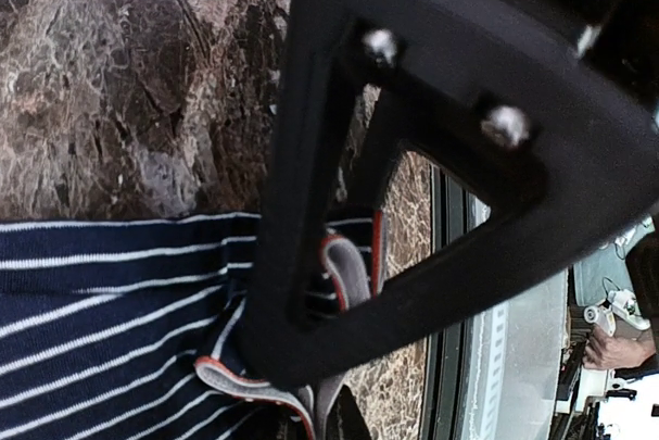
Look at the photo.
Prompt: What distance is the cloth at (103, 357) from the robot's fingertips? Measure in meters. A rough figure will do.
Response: 0.06 meters

